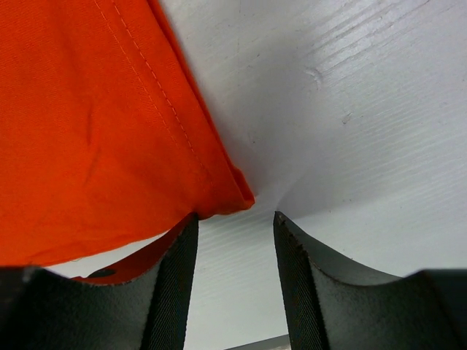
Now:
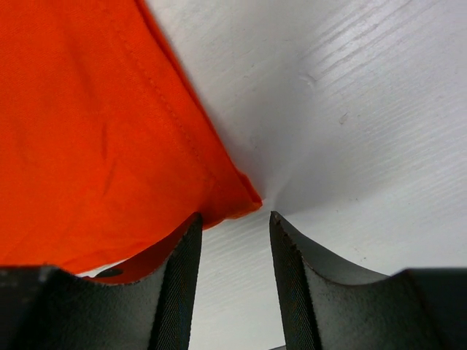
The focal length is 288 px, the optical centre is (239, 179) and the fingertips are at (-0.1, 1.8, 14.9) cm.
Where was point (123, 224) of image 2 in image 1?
[106, 216]
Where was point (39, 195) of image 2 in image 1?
[10, 179]
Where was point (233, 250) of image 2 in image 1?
[220, 246]
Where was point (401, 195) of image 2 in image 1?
[395, 199]
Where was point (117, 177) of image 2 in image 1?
[102, 165]
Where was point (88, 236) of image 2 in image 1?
[66, 226]
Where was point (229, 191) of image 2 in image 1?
[221, 187]
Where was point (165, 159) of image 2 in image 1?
[155, 148]
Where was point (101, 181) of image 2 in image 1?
[83, 168]
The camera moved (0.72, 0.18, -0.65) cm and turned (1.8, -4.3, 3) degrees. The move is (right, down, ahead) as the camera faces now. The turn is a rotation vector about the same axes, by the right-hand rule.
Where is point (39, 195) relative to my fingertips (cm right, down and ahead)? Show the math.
Same point in image 1: (10, 179)
Lens distortion: small
Without the rotation = (10, 179) rotated by (-1.8, 4.3, -3) degrees = (44, 199)
Shift in x = 44 - 39 = 5 px, too small to triangulate
Estimated depth ≈ 15.4 cm
Right of the camera ≈ -10.9 cm
Down from the camera ≈ 0.8 cm
Offset = (right, down, depth) - fingertips = (-10.9, 0.8, 15.4) - (-0.1, 1.8, 14.9) = (-10.8, -1.0, 0.5) cm
Between the fingers? no
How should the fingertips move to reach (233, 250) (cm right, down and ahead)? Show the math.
Same point in image 1: (220, 246)
Lens distortion: small
Without the rotation = (220, 246) rotated by (-1.8, 4.3, -3) degrees = (245, 256)
Shift in x = 245 - 233 = 12 px
Pixels from centre = 245 - 239 = 6 px
Depth = (focal length · move right - pixels from centre · move ahead) / shift = (288 · 0.72 - 6 · (-0.65)) / 12 = (207.36 - (-3.9)) / 12 = 211.26 / 12 = 17.6 cm
Right of the camera = (x - centre x) · depth / focal length = (233 - 239) · 17.6 / 288 = -0.4 cm
Down from the camera = (y - centre y) · depth / focal length = (250 - 179) · 17.6 / 288 = 4.3 cm
Offset = (right, down, depth) - fingertips = (-0.4, 4.3, 17.6) - (-0.1, 1.8, 14.9) = (-0.3, 2.5, 2.7) cm
Between the fingers? no
